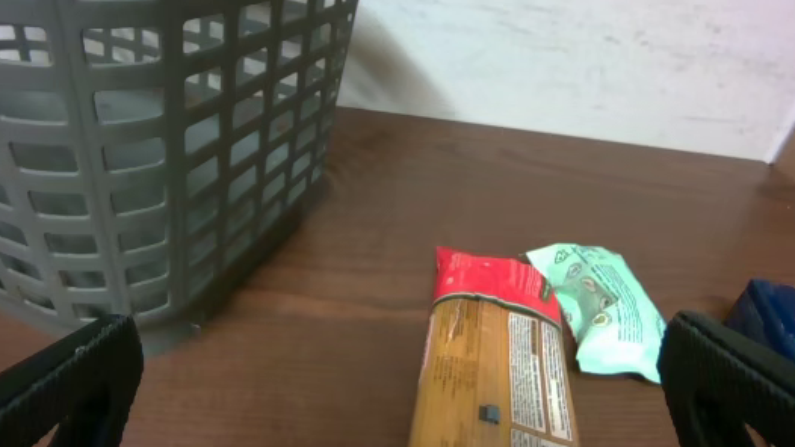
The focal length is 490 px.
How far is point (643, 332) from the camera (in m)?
0.302
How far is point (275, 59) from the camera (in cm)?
25.0
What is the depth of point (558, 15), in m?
0.571
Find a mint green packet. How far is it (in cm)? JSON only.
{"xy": [599, 308], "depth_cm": 31.9}
